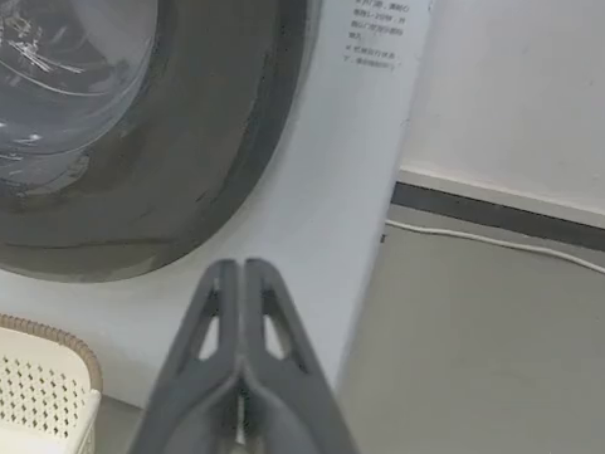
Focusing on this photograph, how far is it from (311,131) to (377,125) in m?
0.042

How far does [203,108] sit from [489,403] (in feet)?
1.828

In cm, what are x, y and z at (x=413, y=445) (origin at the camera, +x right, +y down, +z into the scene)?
(12.1, 24.2, 69.0)

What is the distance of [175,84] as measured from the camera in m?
0.362

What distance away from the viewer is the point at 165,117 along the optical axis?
376 millimetres

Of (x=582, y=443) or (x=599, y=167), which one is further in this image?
(x=599, y=167)

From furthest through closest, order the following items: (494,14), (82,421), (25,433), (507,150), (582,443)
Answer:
(507,150) → (494,14) → (582,443) → (25,433) → (82,421)

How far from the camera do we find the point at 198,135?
0.369m

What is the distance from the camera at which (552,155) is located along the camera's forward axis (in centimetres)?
92.9

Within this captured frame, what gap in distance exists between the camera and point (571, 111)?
888mm

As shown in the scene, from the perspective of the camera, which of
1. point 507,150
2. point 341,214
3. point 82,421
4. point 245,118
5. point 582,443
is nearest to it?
point 245,118

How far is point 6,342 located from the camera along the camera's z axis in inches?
22.14

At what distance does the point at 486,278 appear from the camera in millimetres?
929

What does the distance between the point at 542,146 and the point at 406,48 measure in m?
0.640

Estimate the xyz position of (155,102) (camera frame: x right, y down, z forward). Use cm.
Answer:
(-9.1, -7.7, 37.6)

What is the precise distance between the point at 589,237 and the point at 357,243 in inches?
26.40

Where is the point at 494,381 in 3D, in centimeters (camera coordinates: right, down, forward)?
(23.3, 19.0, 77.9)

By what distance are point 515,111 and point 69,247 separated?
2.218 feet

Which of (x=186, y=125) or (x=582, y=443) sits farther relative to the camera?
(x=582, y=443)

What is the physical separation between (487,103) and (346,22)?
61.0 cm

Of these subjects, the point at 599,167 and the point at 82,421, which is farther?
the point at 599,167

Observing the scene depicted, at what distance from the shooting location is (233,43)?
0.331 meters

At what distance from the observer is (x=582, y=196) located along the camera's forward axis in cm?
95.3
